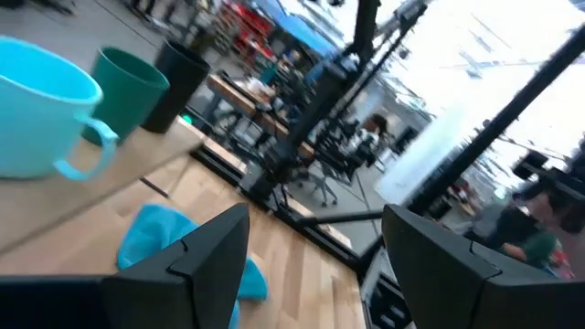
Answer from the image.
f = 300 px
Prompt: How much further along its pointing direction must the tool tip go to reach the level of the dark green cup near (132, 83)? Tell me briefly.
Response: 9.2 inches or so.

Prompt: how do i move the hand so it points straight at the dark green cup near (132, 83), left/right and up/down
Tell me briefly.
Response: 7.3 inches left and 1.2 inches up.

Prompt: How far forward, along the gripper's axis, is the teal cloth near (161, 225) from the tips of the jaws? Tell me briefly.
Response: Around 12.7 inches forward.

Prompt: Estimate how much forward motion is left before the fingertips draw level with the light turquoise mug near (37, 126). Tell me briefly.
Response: 4.9 inches.

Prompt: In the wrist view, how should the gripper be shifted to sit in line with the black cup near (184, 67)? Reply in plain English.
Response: Needs 6.6 inches left and 1.8 inches up to point at the black cup near (184, 67).

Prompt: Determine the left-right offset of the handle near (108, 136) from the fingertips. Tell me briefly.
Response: Maybe 6.6 inches left.

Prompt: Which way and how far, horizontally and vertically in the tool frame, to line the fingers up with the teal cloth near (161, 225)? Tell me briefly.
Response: Move the gripper 9.0 inches left and 7.8 inches down.

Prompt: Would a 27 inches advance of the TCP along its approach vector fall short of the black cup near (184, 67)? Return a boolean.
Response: False

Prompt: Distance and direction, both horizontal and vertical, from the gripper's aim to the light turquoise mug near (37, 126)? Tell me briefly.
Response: The offset is 8.1 inches left and 0.3 inches up.

